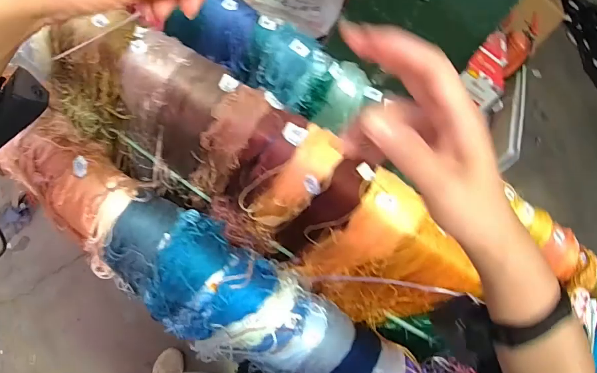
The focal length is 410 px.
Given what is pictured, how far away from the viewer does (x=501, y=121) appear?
5.789 ft

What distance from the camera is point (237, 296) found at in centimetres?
48.8

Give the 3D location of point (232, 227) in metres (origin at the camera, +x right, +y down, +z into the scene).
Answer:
(-0.103, 0.066, 0.643)

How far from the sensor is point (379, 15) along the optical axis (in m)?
1.122

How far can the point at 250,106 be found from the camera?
0.510 metres

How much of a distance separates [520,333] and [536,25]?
167.5 centimetres

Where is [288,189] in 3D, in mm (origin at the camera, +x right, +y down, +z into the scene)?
(-13, 4, 538)

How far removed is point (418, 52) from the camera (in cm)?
21.9

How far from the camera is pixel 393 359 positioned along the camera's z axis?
1.748ft

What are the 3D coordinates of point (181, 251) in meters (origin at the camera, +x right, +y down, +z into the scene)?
(-0.135, 0.079, 0.470)

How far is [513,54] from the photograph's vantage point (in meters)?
1.479

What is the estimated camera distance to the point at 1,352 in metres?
1.096

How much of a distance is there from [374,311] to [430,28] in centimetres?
78.4

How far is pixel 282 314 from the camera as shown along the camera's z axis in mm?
494
